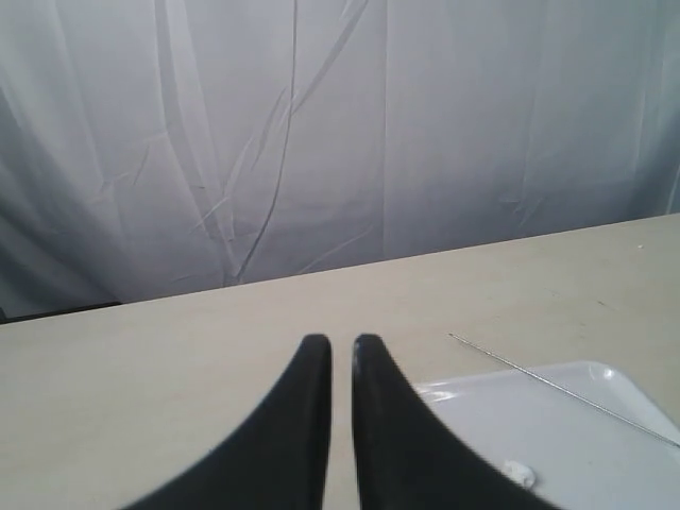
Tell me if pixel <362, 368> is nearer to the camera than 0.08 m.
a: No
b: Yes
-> a: No
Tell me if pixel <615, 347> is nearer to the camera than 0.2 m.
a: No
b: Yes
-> a: No
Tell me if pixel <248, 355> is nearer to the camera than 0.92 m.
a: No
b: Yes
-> b: Yes
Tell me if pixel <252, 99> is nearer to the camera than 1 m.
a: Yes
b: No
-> a: Yes
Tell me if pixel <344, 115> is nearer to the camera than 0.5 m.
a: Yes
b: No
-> b: No
